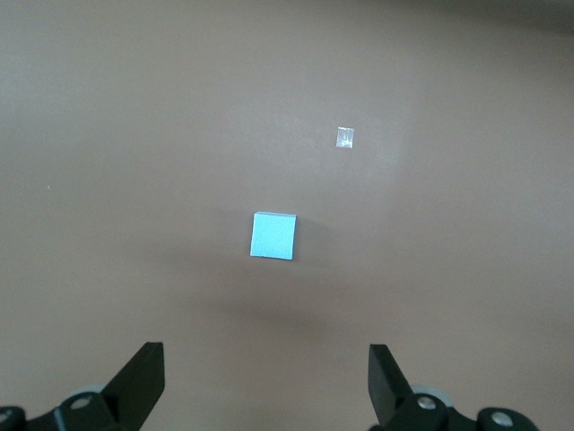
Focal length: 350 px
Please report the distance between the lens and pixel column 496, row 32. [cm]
~50.0 centimeters.

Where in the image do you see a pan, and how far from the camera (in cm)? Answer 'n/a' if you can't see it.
n/a

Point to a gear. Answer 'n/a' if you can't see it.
n/a

